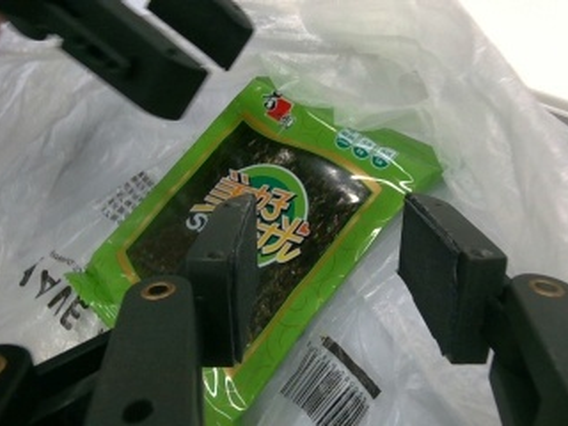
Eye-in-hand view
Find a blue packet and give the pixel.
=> not in frame
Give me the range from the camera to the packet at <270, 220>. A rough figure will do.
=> 17 centimetres
